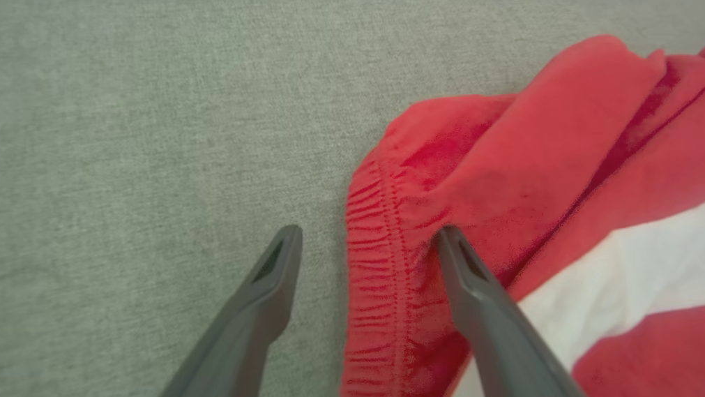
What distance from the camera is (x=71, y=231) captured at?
0.11m

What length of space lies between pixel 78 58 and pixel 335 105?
0.10m

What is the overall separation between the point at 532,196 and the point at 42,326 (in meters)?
0.16

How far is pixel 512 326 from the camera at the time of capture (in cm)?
6.8

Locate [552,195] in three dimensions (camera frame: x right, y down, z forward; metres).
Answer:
(0.067, -0.001, 0.110)

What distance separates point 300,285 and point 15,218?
0.10 m

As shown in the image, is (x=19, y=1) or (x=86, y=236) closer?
(x=86, y=236)

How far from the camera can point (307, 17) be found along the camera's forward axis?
164 mm

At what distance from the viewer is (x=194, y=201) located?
11.8cm

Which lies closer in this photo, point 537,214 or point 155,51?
point 537,214

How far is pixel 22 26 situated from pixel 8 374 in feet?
0.45

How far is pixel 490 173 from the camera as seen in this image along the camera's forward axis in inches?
4.23

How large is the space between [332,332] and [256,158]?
0.226 ft

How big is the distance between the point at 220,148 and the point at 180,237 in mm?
36

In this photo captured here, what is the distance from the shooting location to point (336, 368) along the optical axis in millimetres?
105

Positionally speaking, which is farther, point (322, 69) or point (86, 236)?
point (322, 69)

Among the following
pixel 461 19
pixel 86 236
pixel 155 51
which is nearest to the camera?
pixel 86 236

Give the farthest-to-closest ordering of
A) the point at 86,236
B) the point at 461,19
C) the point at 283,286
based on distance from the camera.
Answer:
the point at 461,19
the point at 86,236
the point at 283,286

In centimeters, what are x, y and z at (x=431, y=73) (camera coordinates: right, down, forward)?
(3.8, -5.9, 16.2)

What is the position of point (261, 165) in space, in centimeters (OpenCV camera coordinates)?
(-3.4, -1.2, 12.7)

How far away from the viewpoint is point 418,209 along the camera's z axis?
0.11 meters

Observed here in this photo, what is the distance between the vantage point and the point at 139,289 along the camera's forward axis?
0.10m

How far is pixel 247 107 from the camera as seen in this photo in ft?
0.45
